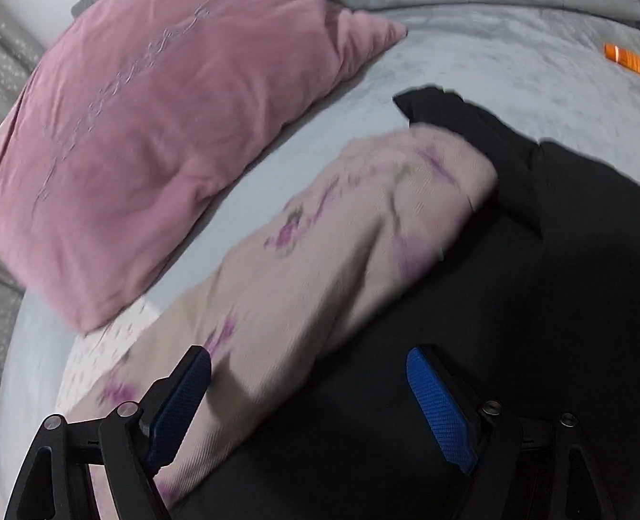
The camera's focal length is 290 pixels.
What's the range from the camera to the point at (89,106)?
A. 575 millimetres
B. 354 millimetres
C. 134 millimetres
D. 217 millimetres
D
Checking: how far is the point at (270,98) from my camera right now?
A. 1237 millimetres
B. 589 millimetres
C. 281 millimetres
C
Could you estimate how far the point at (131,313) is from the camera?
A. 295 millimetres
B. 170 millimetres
A
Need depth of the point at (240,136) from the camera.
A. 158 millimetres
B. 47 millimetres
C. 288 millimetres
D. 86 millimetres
C
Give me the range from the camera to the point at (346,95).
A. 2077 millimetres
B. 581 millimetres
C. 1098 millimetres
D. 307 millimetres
D
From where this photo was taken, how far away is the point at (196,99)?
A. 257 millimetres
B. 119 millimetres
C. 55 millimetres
A
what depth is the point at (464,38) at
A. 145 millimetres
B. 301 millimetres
B
